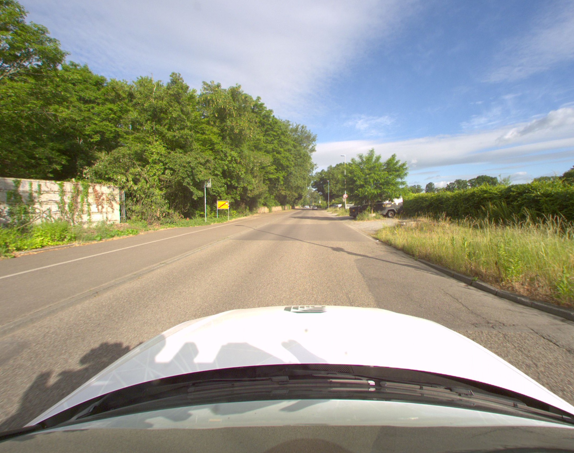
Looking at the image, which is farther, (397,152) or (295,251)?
(397,152)

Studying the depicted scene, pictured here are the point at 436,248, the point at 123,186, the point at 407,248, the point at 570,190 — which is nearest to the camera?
the point at 436,248

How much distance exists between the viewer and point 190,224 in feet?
54.2

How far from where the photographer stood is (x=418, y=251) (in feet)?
23.4

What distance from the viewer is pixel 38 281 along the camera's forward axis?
205 inches

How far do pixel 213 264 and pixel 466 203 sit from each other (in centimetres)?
1611

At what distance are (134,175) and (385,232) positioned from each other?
688 inches

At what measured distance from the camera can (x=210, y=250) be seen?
8715mm

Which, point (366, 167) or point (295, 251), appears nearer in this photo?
point (295, 251)

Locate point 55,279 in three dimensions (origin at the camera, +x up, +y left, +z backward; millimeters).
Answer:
(-995, 4502, -5332)

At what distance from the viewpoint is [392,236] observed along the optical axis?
32.2ft

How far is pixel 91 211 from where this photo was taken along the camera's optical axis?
15.8 m

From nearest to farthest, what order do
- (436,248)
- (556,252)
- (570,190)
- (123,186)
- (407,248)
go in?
(556,252)
(436,248)
(407,248)
(570,190)
(123,186)

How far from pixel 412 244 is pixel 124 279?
23.9ft

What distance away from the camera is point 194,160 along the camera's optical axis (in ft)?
57.5

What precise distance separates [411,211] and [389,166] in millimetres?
6101

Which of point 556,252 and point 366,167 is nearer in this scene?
point 556,252

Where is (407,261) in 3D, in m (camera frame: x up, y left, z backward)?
(-0.91, -3.17, -6.58)

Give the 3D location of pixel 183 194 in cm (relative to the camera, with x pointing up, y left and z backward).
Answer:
(227, 732, -1839)

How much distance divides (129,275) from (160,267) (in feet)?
2.86

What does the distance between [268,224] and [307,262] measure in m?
12.7

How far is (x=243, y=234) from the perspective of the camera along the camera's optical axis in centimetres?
1284

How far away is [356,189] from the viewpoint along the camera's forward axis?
2204 centimetres
